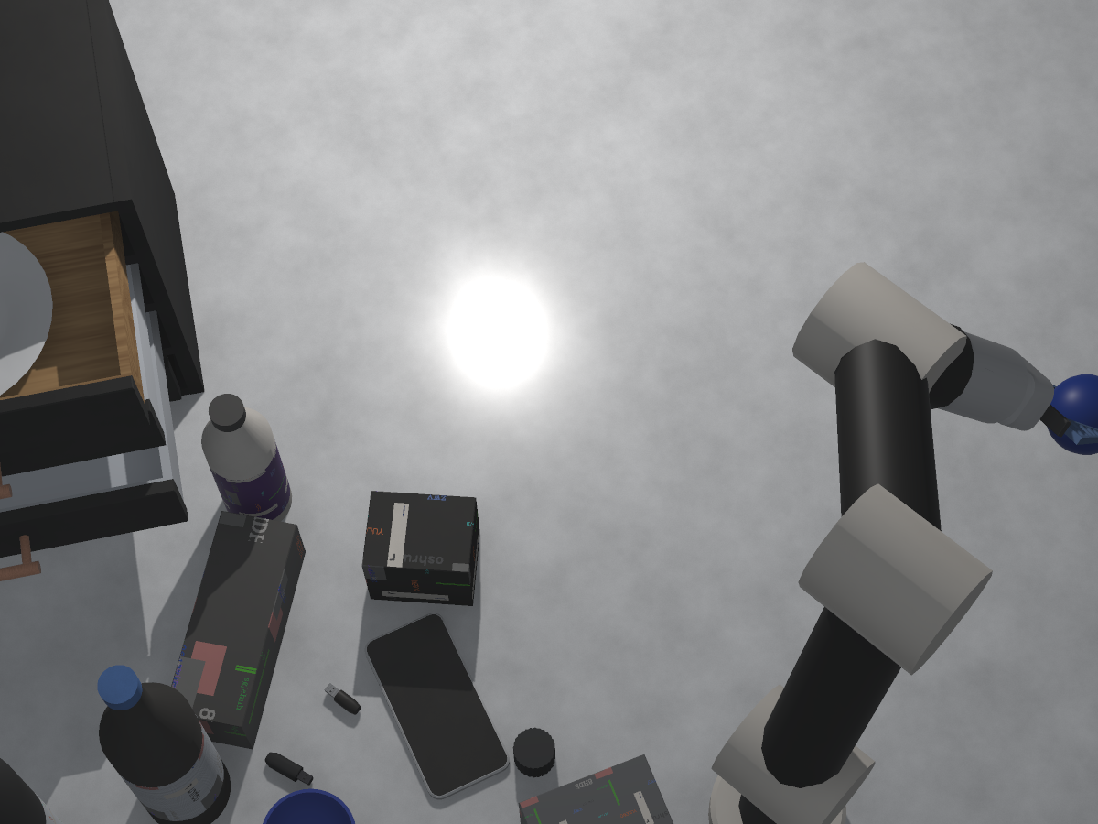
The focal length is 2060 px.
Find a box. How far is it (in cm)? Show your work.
Position in the image: (421, 547)
Edge pixels: (364, 544), (478, 552)
Size in the image = √((478 − 364)² + (552 − 544)²) = 114 px
Actual size ≈ 10.0 cm
Distance = focal length × actual size / size in the image = 2060 × 10.0 / 114 = 180.7 cm
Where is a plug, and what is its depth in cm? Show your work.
Position in the image: (287, 768)
Edge pixels: (267, 756), (311, 781)
Size in the image = √((311 − 267)² + (781 − 756)²) = 51 px
Actual size ≈ 4.4 cm
Distance = focal length × actual size / size in the image = 2060 × 4.4 / 51 = 177.7 cm
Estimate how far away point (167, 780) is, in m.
1.634
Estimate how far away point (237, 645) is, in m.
1.777
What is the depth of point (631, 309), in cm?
198.9
